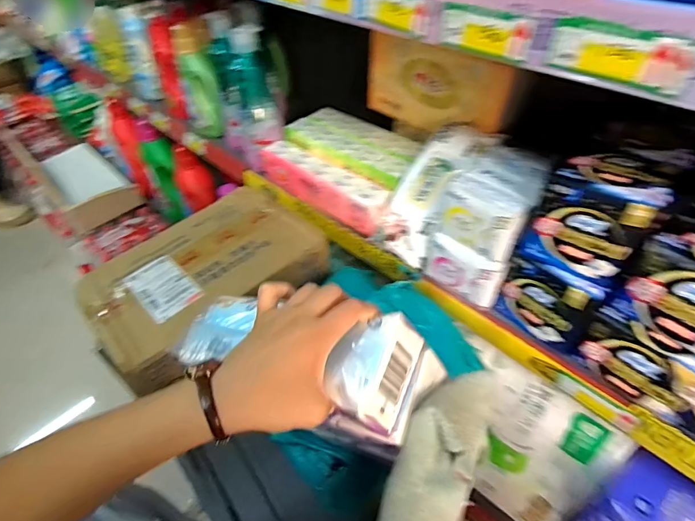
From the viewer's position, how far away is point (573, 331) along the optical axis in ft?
1.802

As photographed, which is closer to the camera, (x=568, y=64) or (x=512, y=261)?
(x=568, y=64)

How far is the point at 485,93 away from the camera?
0.676m

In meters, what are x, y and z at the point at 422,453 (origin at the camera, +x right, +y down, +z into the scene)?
(0.058, 0.154, 0.356)

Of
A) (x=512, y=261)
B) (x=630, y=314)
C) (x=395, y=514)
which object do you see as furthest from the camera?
(x=512, y=261)

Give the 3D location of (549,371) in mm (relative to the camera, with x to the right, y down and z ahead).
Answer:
(255, 142, 587)

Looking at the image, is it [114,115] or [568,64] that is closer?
[568,64]

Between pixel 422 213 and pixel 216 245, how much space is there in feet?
1.099

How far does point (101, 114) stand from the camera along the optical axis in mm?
1549

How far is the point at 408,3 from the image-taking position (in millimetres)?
446

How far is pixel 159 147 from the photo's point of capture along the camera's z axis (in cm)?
128.2

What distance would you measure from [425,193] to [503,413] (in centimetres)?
37.9

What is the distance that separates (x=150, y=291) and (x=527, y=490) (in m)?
0.683

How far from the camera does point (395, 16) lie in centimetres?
46.3

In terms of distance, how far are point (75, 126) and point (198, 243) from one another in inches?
60.49

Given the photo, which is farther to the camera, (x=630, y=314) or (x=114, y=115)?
(x=114, y=115)

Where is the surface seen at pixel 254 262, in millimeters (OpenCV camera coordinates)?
(-148, 3, 677)

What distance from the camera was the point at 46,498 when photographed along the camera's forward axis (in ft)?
0.858

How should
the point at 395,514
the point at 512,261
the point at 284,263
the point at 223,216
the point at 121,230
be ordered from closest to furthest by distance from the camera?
1. the point at 395,514
2. the point at 512,261
3. the point at 284,263
4. the point at 223,216
5. the point at 121,230

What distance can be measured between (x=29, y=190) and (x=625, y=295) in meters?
1.852

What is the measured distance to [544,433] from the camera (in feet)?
2.263

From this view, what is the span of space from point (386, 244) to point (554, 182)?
0.885 ft

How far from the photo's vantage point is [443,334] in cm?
61.9
